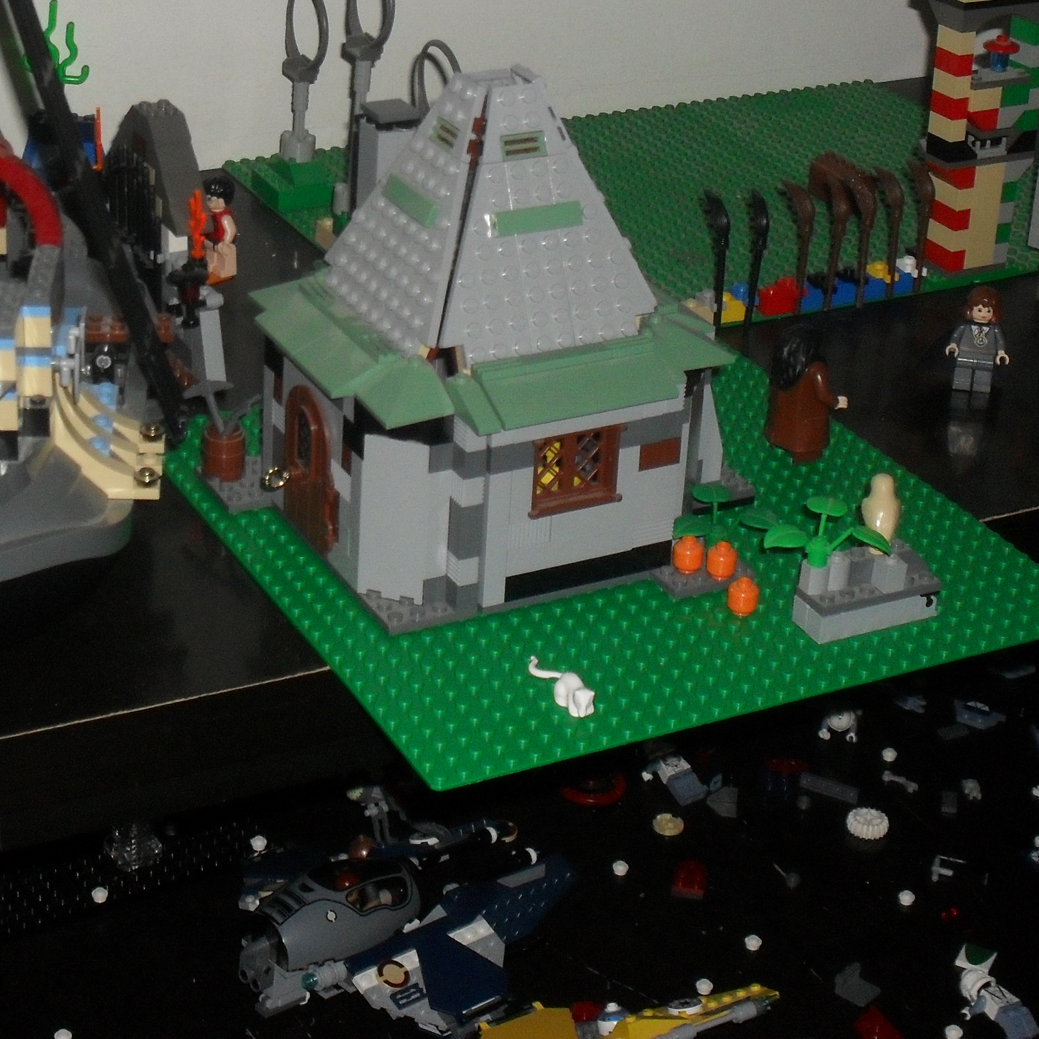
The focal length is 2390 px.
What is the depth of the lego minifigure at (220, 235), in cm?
104.3
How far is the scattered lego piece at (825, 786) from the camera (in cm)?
129.3
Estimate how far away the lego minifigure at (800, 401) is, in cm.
89.7
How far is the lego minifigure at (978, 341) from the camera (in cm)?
96.2
